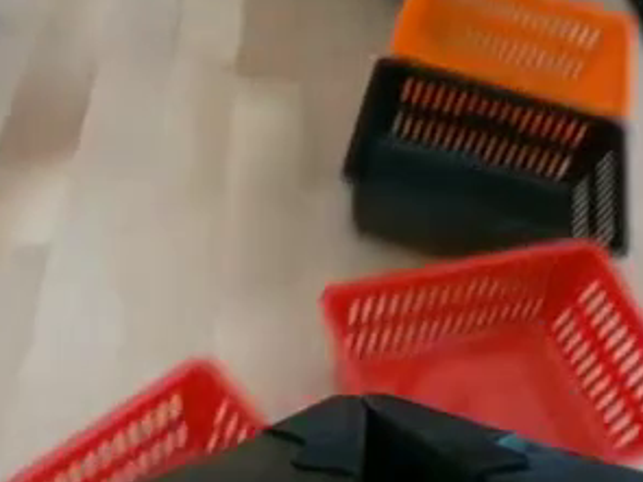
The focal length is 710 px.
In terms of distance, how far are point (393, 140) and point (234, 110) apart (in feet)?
0.34

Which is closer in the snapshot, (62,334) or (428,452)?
(428,452)

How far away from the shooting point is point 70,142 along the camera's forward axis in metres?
0.42

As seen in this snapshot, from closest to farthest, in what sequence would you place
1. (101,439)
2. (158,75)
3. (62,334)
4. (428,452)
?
(428,452)
(101,439)
(62,334)
(158,75)

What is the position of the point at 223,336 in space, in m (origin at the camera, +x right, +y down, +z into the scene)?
(-0.051, 0.049, 0.359)

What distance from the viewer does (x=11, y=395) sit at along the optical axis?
32.1 cm

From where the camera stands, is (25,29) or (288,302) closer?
(288,302)

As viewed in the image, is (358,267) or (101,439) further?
(358,267)

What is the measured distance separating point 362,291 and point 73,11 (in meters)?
0.32

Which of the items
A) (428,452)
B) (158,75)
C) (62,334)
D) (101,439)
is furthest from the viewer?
(158,75)

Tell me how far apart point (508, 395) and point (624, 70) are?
0.23 m

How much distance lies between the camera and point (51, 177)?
1.326ft

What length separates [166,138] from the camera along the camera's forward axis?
43.8 centimetres

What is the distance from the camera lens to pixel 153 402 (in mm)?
276

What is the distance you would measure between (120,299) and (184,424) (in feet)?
0.30

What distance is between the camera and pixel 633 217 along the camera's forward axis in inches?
18.09

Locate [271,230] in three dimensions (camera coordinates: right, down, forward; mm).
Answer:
(-29, -6, 406)

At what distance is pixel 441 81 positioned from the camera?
16.92 inches

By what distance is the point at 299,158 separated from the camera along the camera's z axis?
0.45 meters

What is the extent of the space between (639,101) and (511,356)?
0.863 ft

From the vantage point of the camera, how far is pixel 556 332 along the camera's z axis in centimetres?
38.3

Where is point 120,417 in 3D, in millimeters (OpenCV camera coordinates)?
(-78, 68, 266)

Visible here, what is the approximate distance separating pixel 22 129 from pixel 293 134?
0.539ft
